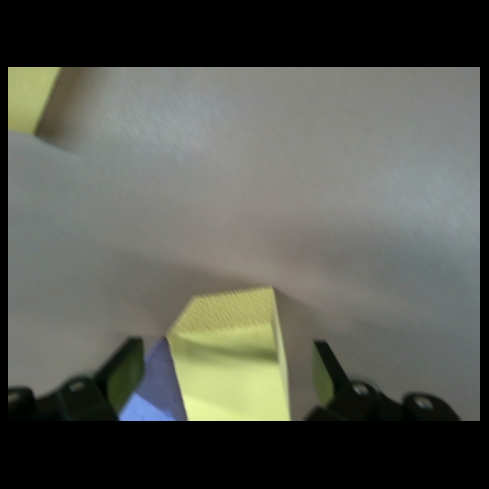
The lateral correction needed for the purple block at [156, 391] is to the left.
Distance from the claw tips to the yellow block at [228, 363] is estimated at 0.4 inches.
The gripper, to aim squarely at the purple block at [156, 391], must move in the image down.
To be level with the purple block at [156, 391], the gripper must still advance 0.4 inches.
